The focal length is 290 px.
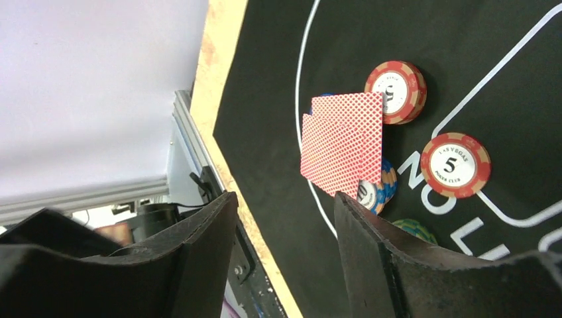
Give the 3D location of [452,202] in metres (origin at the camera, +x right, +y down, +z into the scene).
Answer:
(0.104, 0.025, 0.178)

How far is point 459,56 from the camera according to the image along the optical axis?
0.163 m

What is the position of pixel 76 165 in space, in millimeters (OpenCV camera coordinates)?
(-457, 6, 620)

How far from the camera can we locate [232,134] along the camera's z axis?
418 millimetres

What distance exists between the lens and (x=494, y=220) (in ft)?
0.527

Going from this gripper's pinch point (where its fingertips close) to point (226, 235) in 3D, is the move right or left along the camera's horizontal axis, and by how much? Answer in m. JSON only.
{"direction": "left", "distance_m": 0.024}

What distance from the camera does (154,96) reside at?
0.588 metres

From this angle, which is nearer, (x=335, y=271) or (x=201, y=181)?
(x=335, y=271)

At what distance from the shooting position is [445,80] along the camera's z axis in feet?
0.563

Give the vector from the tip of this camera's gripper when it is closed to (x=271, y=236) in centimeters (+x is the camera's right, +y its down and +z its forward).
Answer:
(-1.7, 6.9, 22.2)

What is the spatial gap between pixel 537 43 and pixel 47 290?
194mm

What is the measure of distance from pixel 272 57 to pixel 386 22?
0.143m

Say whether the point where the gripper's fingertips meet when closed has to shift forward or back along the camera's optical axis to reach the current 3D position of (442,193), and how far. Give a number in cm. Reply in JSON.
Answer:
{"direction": "forward", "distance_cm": 3.2}

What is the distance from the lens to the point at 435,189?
0.182m

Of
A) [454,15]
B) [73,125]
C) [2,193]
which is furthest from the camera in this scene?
[2,193]

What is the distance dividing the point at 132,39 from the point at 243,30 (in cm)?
24.7

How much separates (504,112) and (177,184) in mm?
668

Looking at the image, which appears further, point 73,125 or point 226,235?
point 73,125

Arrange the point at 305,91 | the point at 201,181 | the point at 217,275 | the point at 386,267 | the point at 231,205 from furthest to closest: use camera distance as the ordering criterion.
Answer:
the point at 201,181 → the point at 305,91 → the point at 231,205 → the point at 217,275 → the point at 386,267

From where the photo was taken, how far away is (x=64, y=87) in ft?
1.604

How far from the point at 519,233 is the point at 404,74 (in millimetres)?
108

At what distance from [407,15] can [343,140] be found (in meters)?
0.095

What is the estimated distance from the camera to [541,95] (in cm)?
13.7

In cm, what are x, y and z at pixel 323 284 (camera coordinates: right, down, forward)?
(3.8, 12.6, 29.7)

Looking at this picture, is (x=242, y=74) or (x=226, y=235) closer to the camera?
(x=226, y=235)

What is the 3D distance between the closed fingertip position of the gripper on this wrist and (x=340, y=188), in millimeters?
103

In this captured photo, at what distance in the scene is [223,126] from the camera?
0.440 metres
